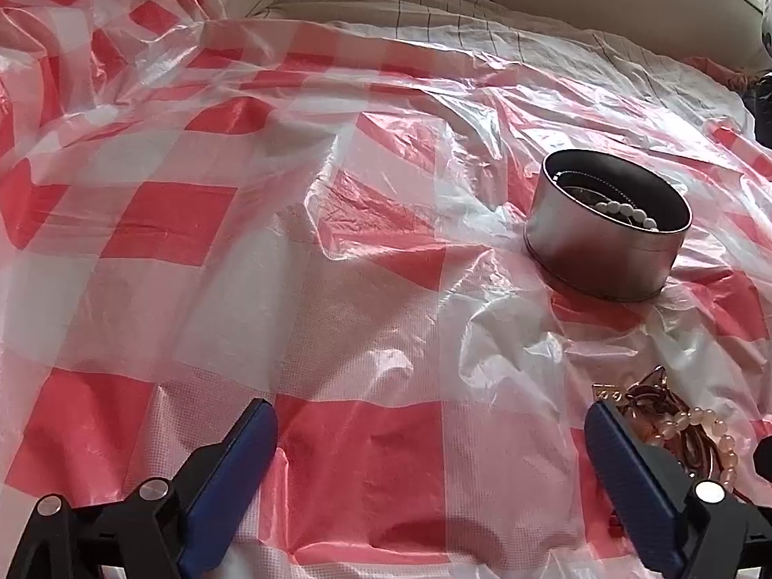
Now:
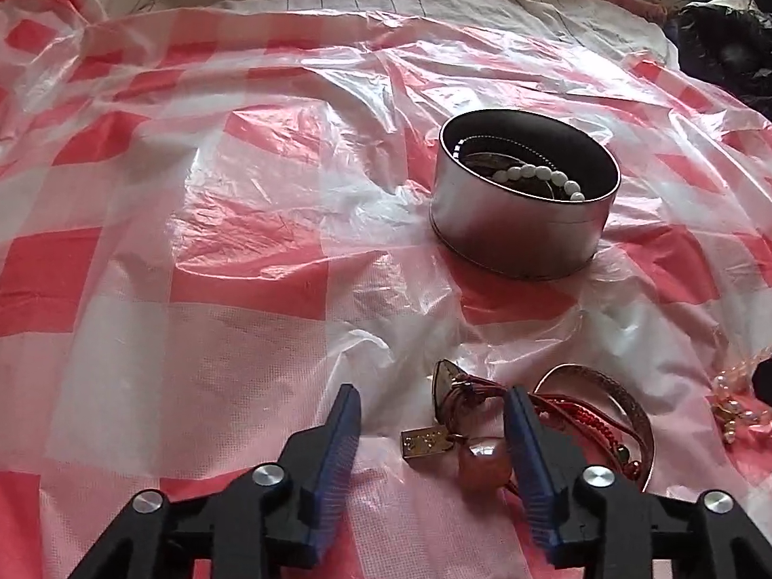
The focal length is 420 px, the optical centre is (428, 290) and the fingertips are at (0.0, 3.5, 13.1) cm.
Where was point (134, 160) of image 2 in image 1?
[271, 137]
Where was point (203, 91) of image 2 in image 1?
[327, 95]
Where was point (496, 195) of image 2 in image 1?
[588, 219]
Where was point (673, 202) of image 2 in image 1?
[736, 252]
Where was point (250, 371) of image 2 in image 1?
[374, 319]
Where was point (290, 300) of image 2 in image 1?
[413, 270]
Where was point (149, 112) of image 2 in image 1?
[277, 104]
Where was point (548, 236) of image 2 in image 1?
[627, 262]
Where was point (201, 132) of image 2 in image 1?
[336, 124]
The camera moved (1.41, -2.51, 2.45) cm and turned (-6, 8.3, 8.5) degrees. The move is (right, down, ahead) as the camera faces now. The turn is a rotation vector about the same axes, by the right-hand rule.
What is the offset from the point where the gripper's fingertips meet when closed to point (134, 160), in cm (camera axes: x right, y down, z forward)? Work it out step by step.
Match in image 1: (271, 137)
Lens distortion: too large to triangulate
Estimated depth ≈ 16.3 cm
Right of the camera ≈ -14.5 cm
Down from the camera ≈ -6.4 cm
From the fingertips = (right, down, depth) - fingertips = (-14.5, -6.4, 16.3) - (0.0, 3.5, 13.1) = (-14.5, -9.9, 3.2) cm
Between the fingers? no
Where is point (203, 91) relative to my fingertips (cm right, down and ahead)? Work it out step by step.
Match in image 1: (327, 95)
Lens distortion: too large to triangulate
Estimated depth ≈ 23.9 cm
Right of the camera ≈ -15.7 cm
Down from the camera ≈ -13.9 cm
From the fingertips = (right, down, depth) - fingertips = (-15.7, -13.9, 23.9) - (0.0, 3.5, 13.1) = (-15.7, -17.4, 10.8) cm
Between the fingers? no
